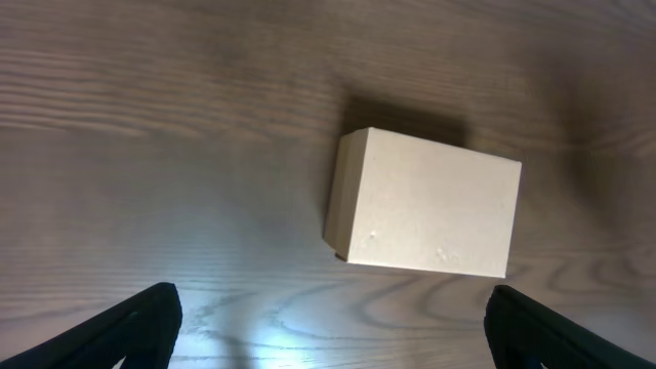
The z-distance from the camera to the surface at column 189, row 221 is 38 centimeters.
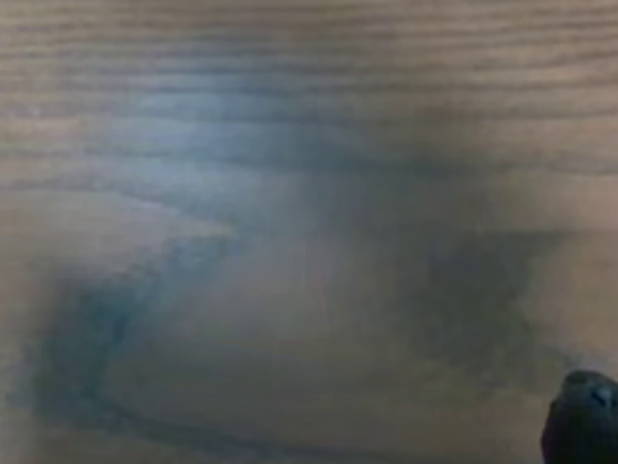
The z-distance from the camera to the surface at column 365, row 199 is 20 centimeters.
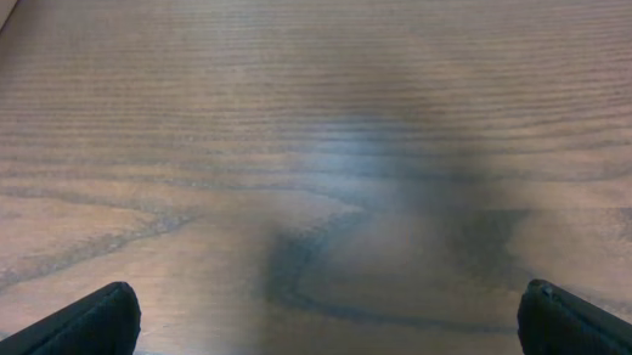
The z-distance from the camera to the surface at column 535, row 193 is 19 centimeters.
